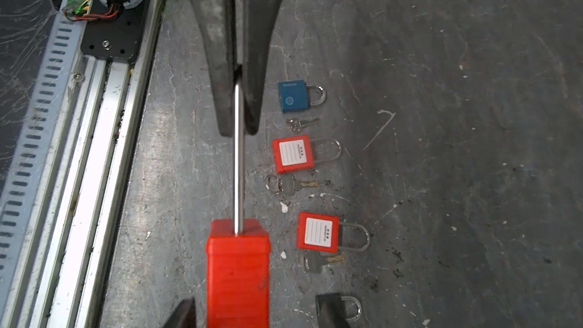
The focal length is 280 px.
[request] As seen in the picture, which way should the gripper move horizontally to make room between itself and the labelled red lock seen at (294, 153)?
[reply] left
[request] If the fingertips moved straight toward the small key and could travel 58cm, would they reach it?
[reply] yes
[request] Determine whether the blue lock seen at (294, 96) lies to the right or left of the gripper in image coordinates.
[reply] right
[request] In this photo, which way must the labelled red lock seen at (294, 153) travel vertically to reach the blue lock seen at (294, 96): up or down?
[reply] up
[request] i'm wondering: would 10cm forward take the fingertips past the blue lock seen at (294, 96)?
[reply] no
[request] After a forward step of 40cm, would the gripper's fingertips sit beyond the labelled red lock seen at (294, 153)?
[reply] yes
